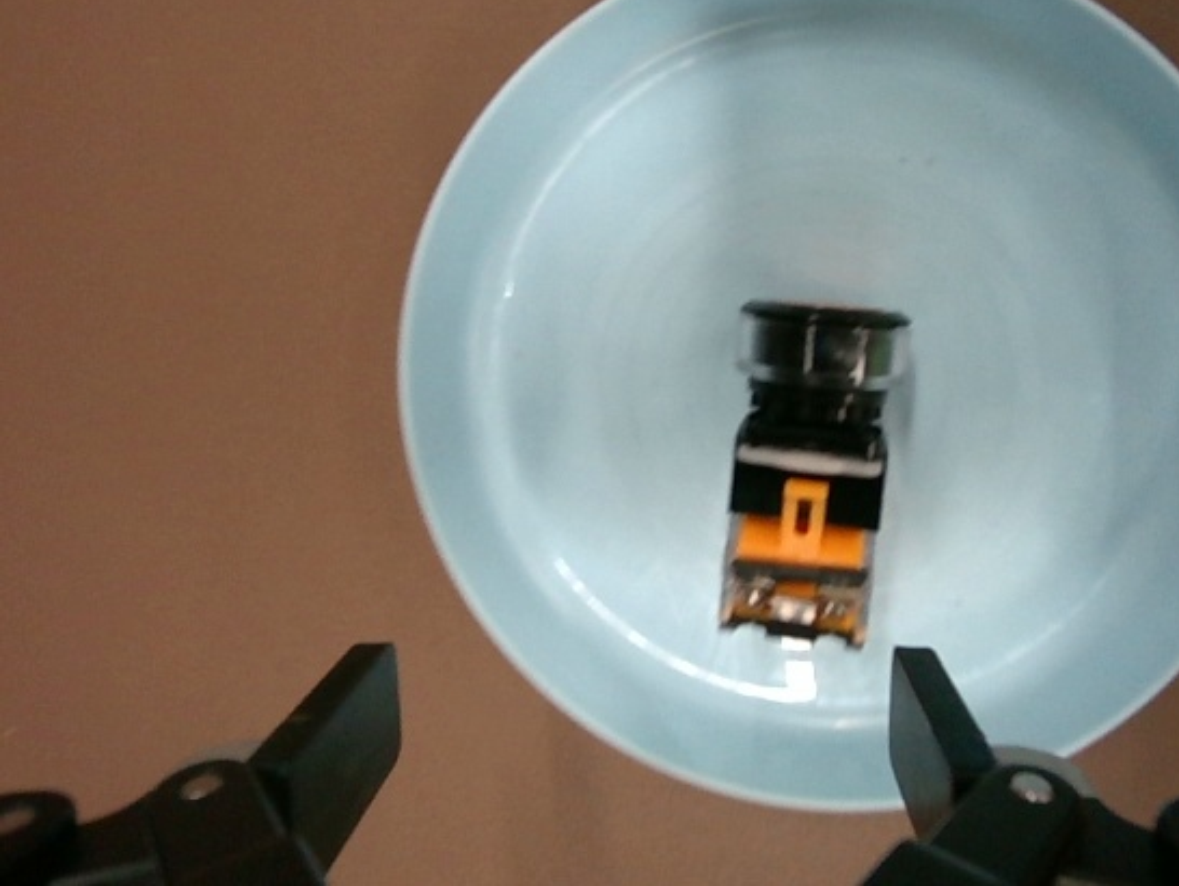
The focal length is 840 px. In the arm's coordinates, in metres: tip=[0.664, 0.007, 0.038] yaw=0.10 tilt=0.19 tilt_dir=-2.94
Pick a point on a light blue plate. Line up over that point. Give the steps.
Light blue plate: at (903, 124)
Spot straight below the gripper: (682, 623)
Gap right in the picture ≈ 0.050 m
Gap up in the picture ≈ 0.112 m
Picture right, in the arm's axes = (cos(yaw), sin(yaw)) = (cos(0.10), sin(0.10)) = (0.995, 0.100)
Picture up, in the arm's axes = (-sin(yaw), cos(yaw)) = (-0.100, 0.995)
Move = gap right × picture right + gap up × picture up = 0.050 × (0.995, 0.100) + 0.112 × (-0.100, 0.995) = (0.039, 0.116) m
Target = tip + move = (0.664, 0.007) + (0.039, 0.116) = (0.703, 0.123) m
Distance to move = √(0.039² + 0.116²) = 0.122 m
Lined up to begin with (within 0.02 m)? 0.122 ≥ 0.02, so no
